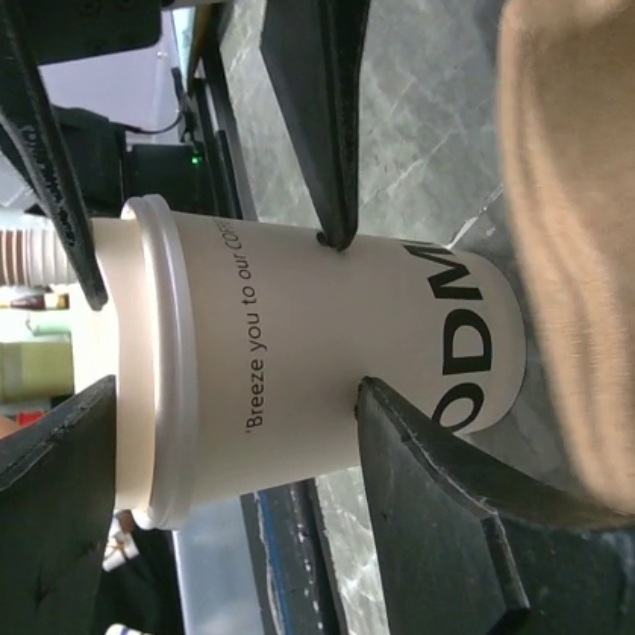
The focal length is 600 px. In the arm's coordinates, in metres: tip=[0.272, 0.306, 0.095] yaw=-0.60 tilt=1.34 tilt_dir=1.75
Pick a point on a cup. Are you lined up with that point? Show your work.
Cup: at (249, 326)
Where the gripper would land if lowered vertically: (448, 373)
Error right in the image ≈ 0.010 m, ignoring height (the point only appears left of the landing spot because of the viewpoint)
Error up in the image ≈ 0.017 m
Image right, in the arm's axes = (cos(yaw), sin(yaw)) = (cos(-0.60), sin(-0.60)) = (0.825, -0.565)
Image up, in the arm's axes = (-sin(yaw), cos(yaw)) = (0.565, 0.825)
Move = error right × image right + error up × image up = 0.010 × (0.825, -0.565) + 0.017 × (0.565, 0.825) = (0.018, 0.008) m
Target = tip + move = (0.272, 0.306) + (0.018, 0.008) = (0.290, 0.314) m
Distance to move = √(0.018² + 0.008²) = 0.01970 m
Lined up (within 0.02 m)? 0.01970 < 0.02, so yes
